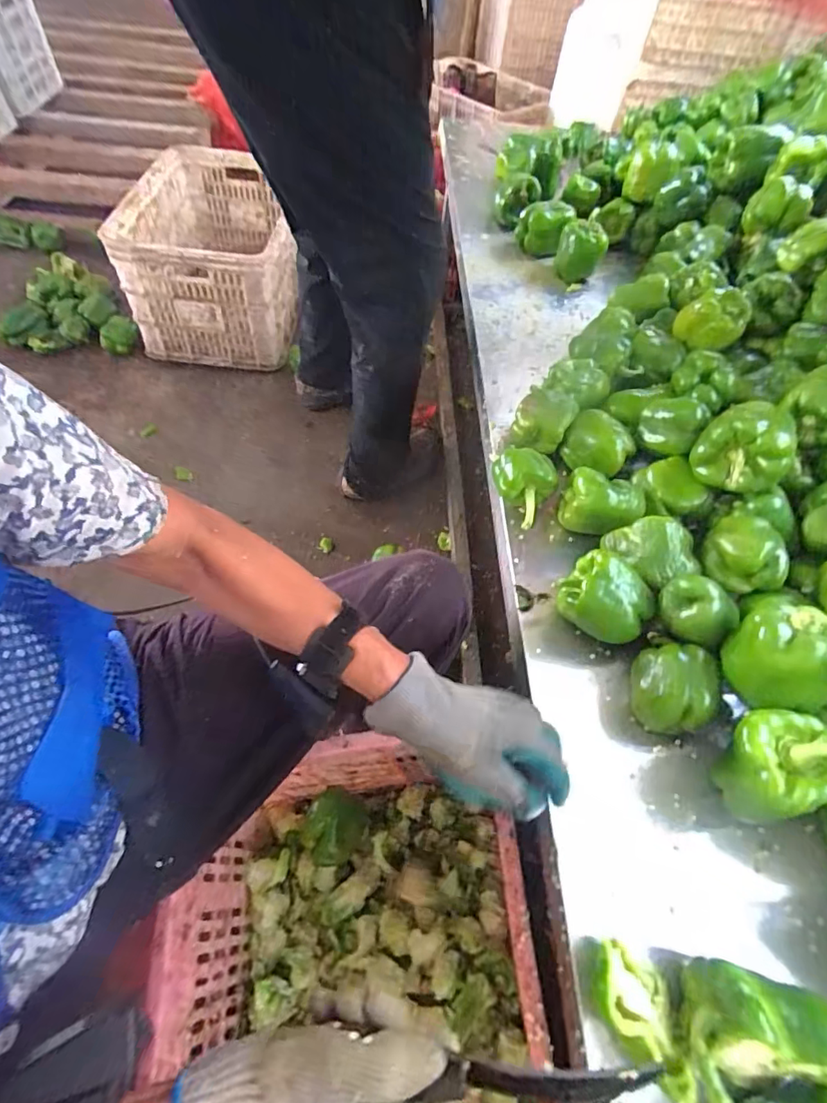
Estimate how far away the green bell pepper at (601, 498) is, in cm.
57.1
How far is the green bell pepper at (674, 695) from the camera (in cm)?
47.7
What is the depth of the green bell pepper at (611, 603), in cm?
50.1
